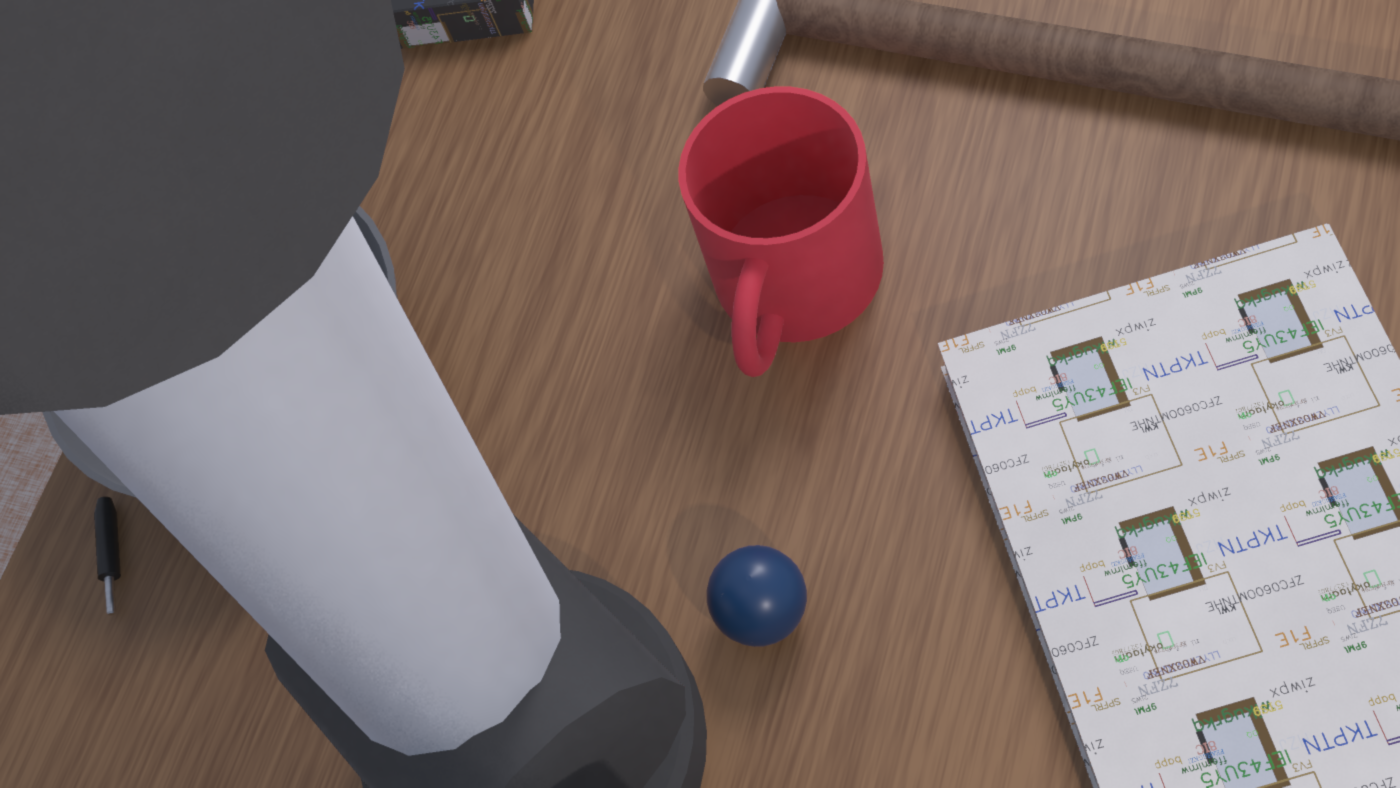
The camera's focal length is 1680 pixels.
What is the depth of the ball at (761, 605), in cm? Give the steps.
True span ≈ 3.9 cm
Edges: (734, 550), (779, 640)
Span in the image = sqrt((779 - 734)^2 + (640 - 550)^2) = 101 px
Depth = focal length * true span / span in the image = 1680 * 3.9 / 101 = 64.9 cm
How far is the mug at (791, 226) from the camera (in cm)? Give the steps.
True span ≈ 10.9 cm
Edges: (748, 92), (827, 335)
Span in the image = sqrt((827 - 748)^2 + (335 - 92)^2) = 256 px
Depth = focal length * true span / span in the image = 1680 * 10.9 / 256 = 71.5 cm
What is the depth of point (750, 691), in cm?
67.0
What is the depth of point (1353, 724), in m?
0.600
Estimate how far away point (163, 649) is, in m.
0.726
